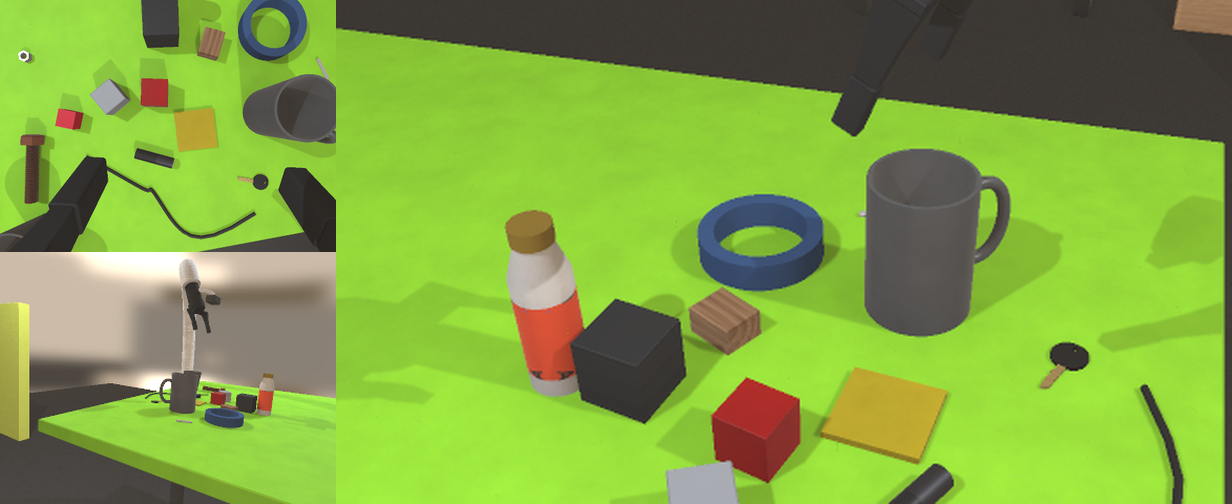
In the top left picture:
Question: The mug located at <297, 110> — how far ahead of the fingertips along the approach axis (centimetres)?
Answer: 24 cm

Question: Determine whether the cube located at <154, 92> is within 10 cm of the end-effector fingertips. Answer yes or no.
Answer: no

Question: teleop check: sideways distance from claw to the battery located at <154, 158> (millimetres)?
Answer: 47 mm left

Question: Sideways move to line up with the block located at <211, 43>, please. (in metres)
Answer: 0.04 m right

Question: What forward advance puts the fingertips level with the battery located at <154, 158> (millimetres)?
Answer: 209 mm

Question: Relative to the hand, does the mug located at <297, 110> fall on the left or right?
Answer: right

